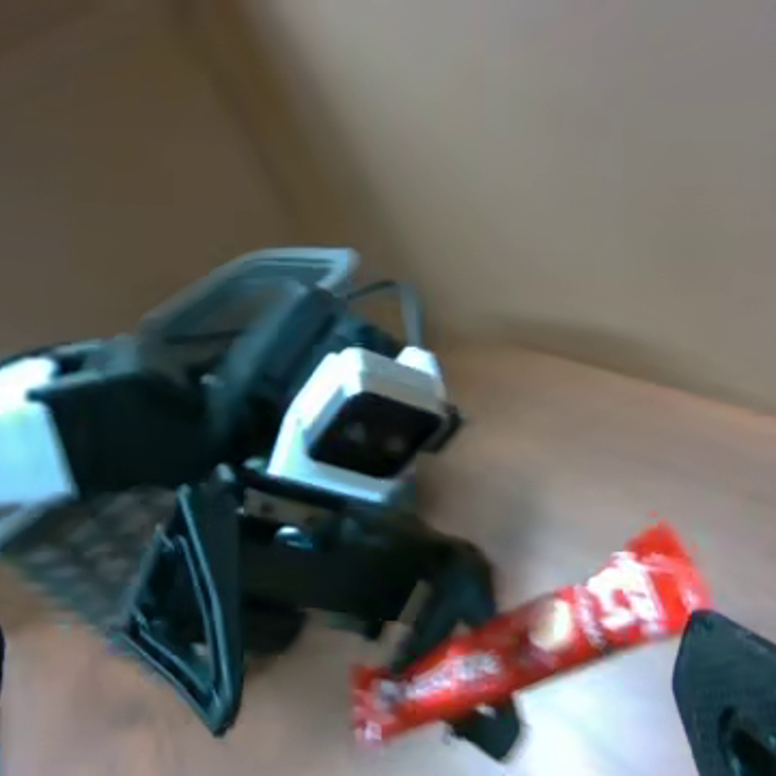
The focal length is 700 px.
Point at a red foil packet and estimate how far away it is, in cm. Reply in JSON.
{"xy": [578, 624], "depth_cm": 20.3}
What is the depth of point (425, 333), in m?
1.087
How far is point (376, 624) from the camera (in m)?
0.257
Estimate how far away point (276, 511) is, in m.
0.263
